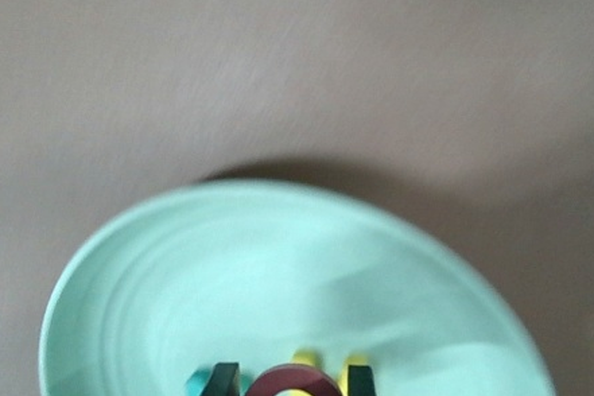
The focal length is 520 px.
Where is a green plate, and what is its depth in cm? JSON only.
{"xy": [244, 271], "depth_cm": 19.9}
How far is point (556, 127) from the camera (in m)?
0.163
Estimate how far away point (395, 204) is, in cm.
18.1
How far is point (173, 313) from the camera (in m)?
0.213
